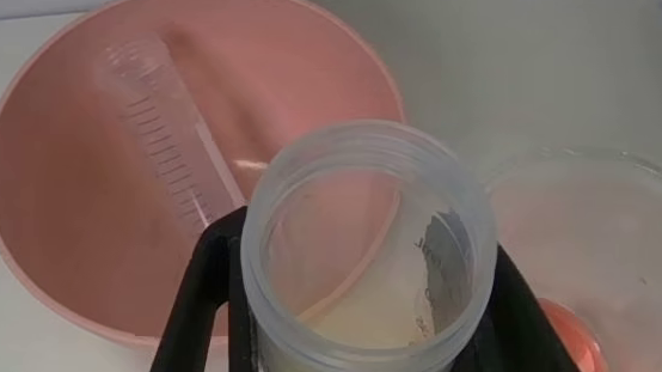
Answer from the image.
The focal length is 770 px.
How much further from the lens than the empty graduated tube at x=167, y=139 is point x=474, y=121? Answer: approx. 5.8 centimetres
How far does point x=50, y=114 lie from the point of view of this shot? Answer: approx. 29.7 centimetres
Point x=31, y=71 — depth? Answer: approx. 28.5 centimetres
